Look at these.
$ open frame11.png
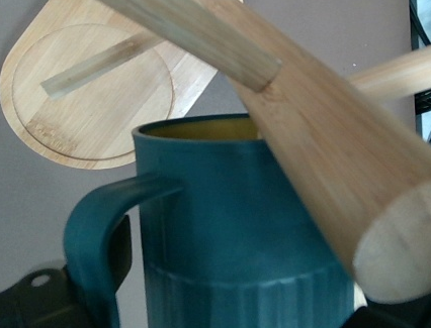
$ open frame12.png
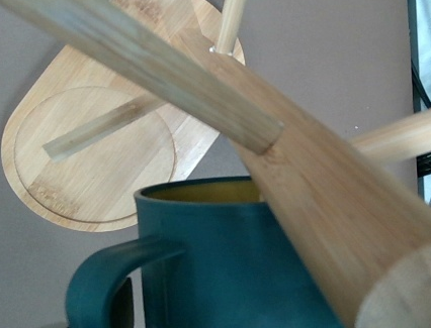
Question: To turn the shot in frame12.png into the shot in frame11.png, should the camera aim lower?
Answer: yes

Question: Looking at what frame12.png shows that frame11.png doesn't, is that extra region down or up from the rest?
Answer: up

